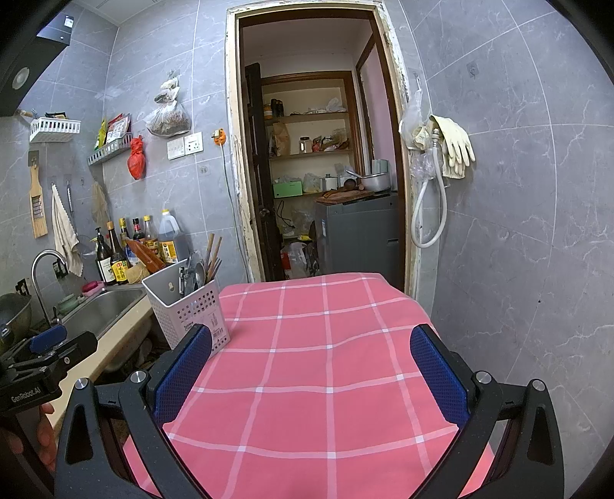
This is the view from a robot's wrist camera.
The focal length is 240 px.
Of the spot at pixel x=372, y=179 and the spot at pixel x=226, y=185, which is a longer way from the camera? the spot at pixel x=372, y=179
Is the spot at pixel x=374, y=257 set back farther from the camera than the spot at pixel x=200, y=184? yes
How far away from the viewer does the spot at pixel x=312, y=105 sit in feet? 6.4 ft
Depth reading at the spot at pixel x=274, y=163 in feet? 7.0 ft
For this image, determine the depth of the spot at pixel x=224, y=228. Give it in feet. 3.1 ft
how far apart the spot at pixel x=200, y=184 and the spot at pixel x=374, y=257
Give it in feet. 3.4 ft
